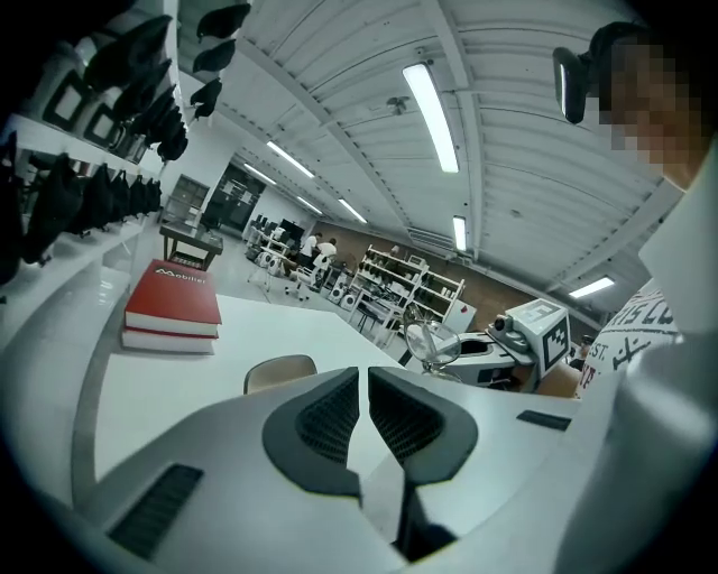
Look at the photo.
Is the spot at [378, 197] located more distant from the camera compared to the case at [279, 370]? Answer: yes
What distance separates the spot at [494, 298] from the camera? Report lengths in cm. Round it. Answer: 339 cm
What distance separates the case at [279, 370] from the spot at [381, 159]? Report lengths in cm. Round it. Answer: 323 cm
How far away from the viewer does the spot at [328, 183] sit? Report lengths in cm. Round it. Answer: 426 cm
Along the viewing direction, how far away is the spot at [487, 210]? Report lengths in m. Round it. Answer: 2.28 m
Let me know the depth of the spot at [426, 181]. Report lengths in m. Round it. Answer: 2.50 m
